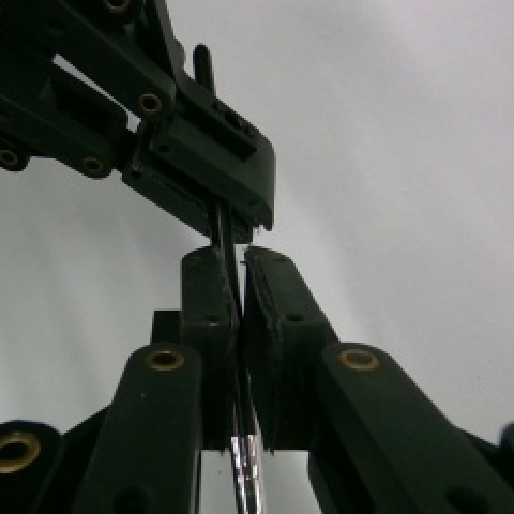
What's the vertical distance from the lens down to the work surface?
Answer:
The camera is 17.5 centimeters above the work surface.
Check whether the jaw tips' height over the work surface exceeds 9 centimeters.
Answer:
nope
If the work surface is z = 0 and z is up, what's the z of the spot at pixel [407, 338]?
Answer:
Measured up from the work surface, the spot at pixel [407, 338] is at 0.0 centimeters.
